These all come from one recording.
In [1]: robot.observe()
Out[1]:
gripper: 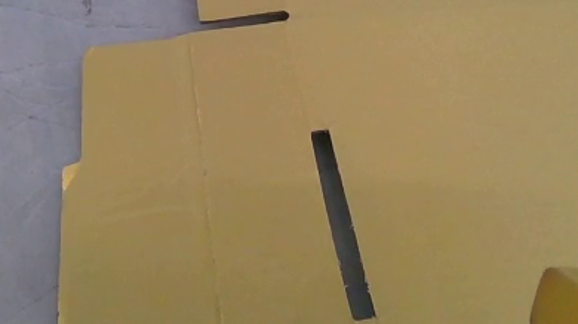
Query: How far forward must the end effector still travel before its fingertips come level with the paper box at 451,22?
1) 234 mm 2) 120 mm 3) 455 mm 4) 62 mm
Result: 2
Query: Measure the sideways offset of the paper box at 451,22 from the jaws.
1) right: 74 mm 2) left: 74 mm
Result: 1
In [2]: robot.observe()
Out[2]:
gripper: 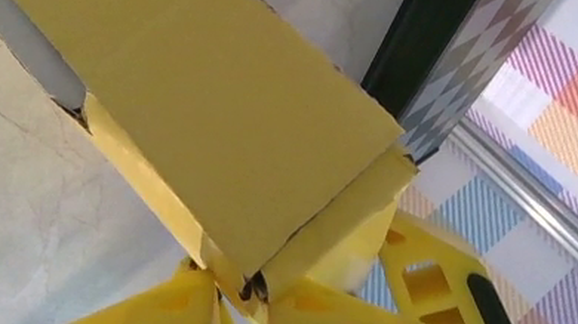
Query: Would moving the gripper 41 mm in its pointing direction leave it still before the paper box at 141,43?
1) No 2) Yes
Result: 1
